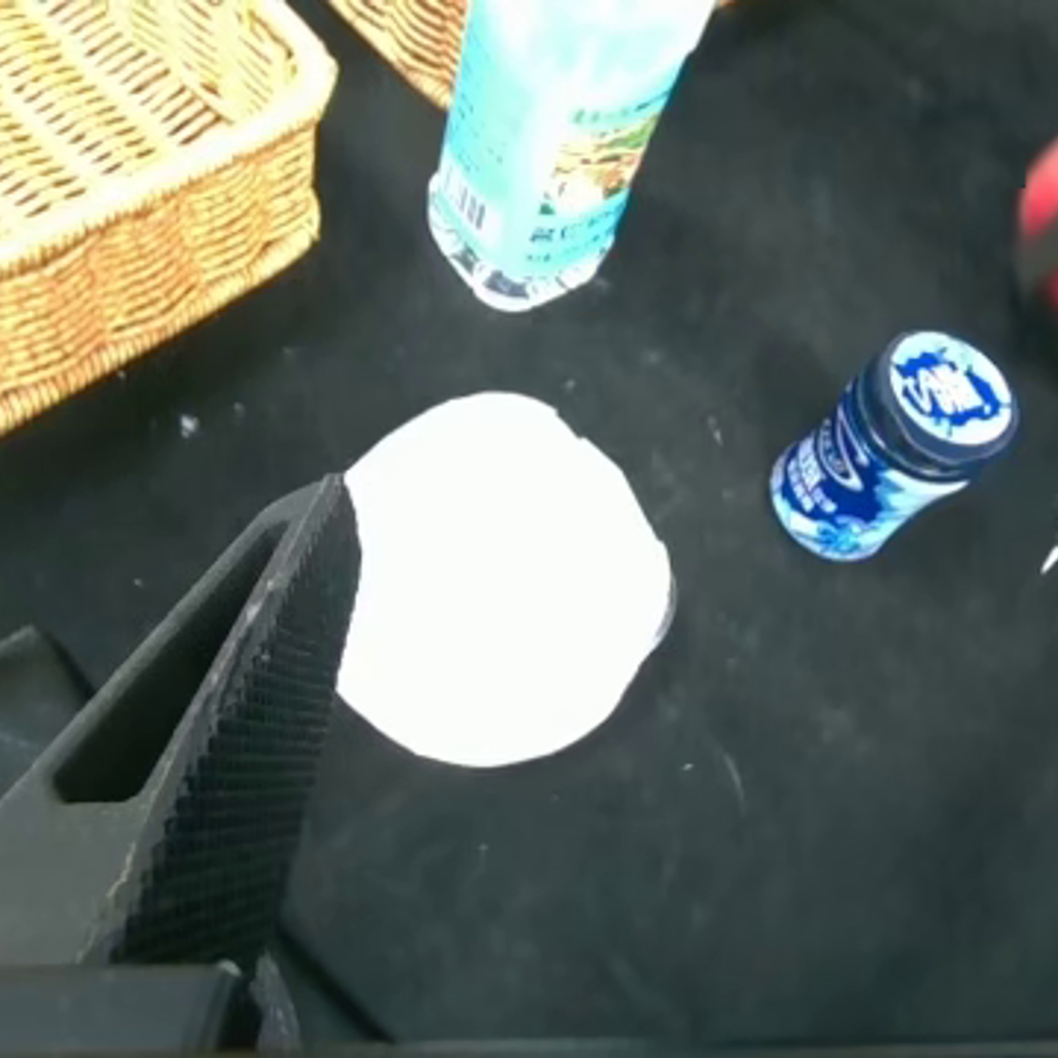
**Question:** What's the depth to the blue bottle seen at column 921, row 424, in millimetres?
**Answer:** 275 mm

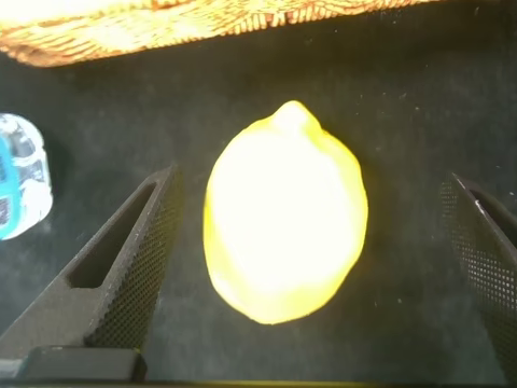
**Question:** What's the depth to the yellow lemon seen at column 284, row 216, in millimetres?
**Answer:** 116 mm

